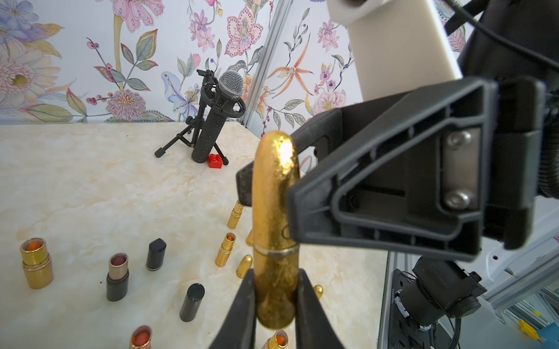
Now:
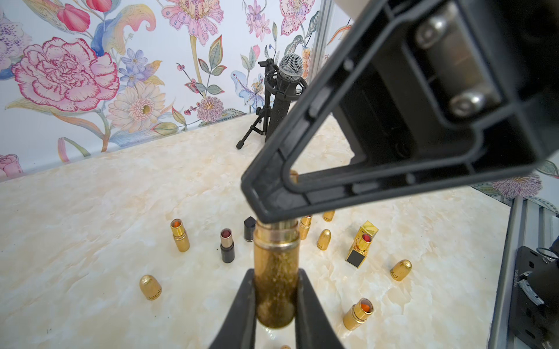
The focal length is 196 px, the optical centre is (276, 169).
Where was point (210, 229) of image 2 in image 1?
[94, 254]
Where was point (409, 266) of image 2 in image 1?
[321, 291]
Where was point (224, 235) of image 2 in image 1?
[115, 262]
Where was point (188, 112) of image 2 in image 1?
[92, 101]
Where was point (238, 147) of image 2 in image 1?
[157, 155]
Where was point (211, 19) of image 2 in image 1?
[147, 9]
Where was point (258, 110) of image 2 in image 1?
[189, 120]
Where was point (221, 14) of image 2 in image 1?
[161, 8]
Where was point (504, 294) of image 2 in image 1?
[386, 310]
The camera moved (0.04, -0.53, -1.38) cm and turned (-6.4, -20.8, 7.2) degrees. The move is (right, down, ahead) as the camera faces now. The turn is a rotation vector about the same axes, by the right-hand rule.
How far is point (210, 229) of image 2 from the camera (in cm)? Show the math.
Match in image 1: (94, 254)
Lens distortion: small
Without the rotation = (94, 254) rotated by (6.4, 20.8, -7.2) degrees = (208, 228)
Disparity in x = 208 - 210 = -2 px, too small to triangulate
Depth ≈ 35.1 cm
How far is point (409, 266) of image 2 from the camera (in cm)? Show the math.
Match in image 1: (321, 291)
Lens distortion: small, but non-square pixels can throw off triangulation
Depth ≈ 29.9 cm
